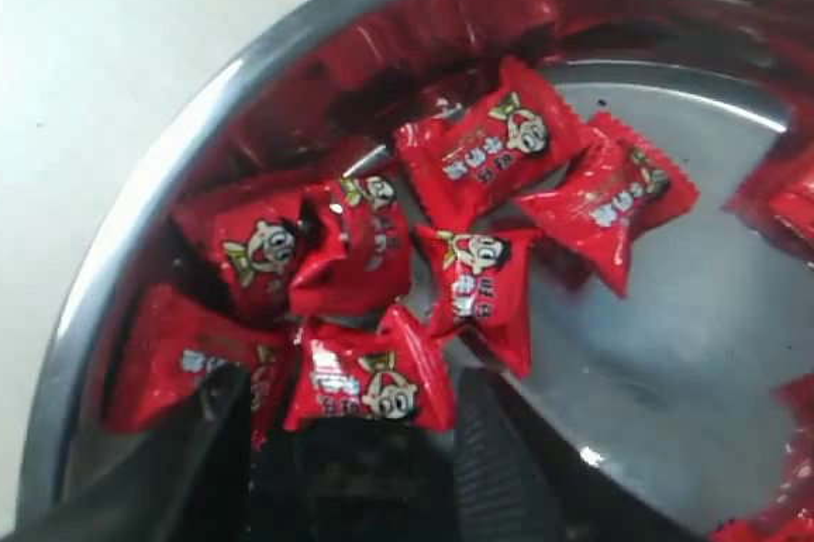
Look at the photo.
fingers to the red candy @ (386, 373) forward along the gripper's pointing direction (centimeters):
2.6
